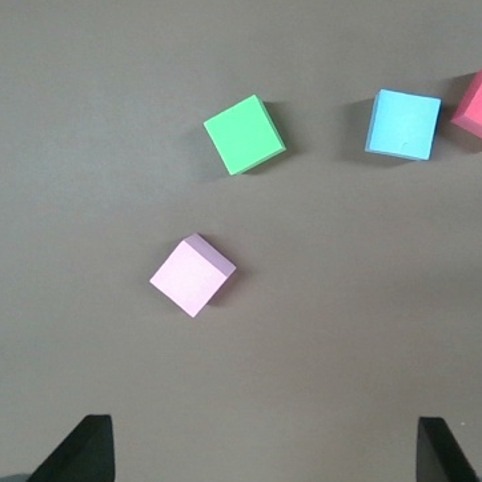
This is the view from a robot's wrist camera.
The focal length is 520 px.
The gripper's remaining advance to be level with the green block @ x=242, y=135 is 37 centimeters.
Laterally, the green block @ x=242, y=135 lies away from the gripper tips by 5 centimeters to the left.
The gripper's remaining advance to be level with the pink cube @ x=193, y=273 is 39 centimeters.
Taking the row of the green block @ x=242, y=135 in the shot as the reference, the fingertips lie below it.
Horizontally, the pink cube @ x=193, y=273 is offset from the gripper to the left.
